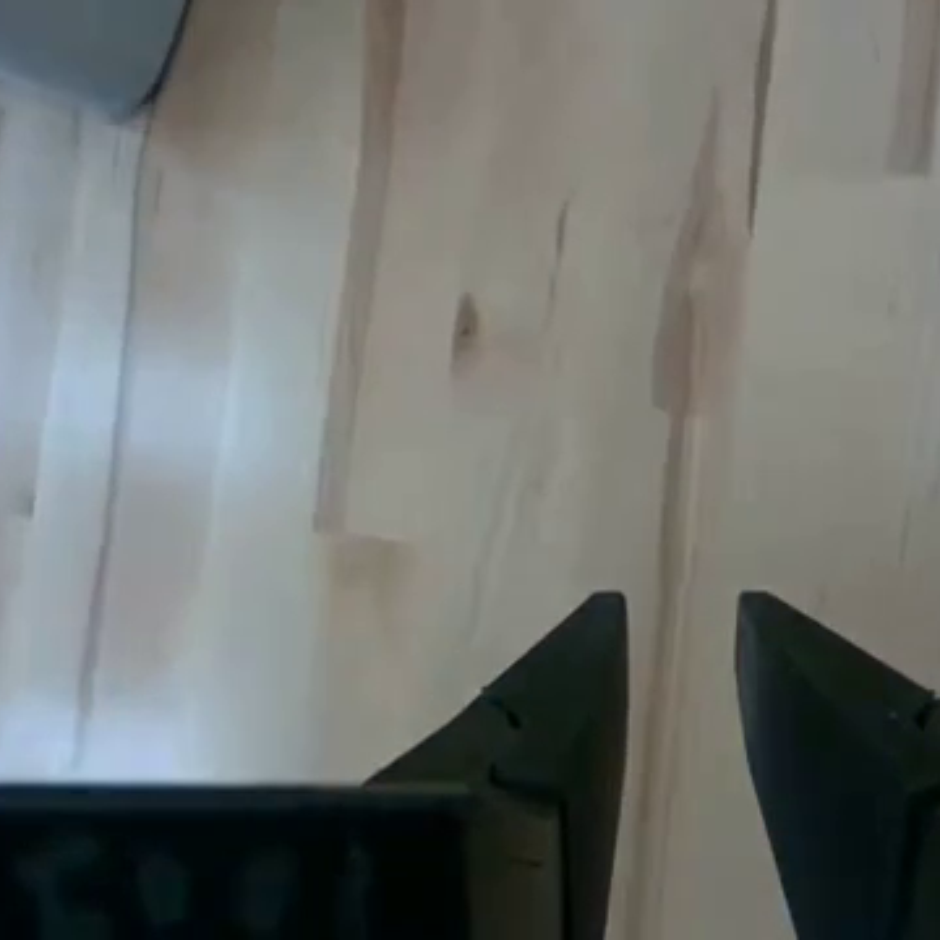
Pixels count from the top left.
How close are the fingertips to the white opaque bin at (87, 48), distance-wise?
296 millimeters
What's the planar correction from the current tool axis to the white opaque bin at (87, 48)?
181 millimeters to the left; 95 millimeters up
